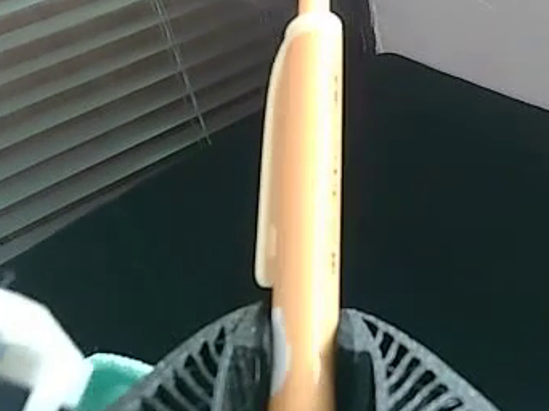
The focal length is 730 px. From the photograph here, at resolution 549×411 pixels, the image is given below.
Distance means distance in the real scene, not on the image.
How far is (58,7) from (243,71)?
0.196 meters

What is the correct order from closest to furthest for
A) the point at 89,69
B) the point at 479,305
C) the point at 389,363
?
1. the point at 389,363
2. the point at 479,305
3. the point at 89,69

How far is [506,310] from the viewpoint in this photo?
45.2 cm

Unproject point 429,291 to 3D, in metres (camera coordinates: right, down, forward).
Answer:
(0.105, 0.058, 0.486)

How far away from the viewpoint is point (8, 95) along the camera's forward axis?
0.613 metres

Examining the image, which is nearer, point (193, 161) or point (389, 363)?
point (389, 363)

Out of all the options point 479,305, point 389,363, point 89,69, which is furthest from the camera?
point 89,69

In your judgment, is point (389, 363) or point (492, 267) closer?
point (389, 363)

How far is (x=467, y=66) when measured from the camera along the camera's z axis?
70.3cm

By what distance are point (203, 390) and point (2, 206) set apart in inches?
23.08

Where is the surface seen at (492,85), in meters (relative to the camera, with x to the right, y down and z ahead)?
(0.209, -0.115, 0.688)

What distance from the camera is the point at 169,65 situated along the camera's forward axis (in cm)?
68.5

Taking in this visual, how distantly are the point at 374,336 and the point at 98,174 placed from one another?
599 millimetres

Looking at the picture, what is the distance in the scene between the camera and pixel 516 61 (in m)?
0.647

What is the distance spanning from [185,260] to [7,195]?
0.171 metres

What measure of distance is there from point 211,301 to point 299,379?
1.430 ft

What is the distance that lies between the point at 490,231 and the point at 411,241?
2.26 inches

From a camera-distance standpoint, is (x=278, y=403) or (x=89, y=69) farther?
(x=89, y=69)

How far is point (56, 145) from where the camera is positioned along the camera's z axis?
654mm

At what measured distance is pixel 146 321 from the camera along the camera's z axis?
1.817 ft

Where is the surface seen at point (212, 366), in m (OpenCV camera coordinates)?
(-0.010, 0.026, 0.117)

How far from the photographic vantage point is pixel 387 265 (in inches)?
20.47

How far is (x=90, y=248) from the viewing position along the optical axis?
65.5cm
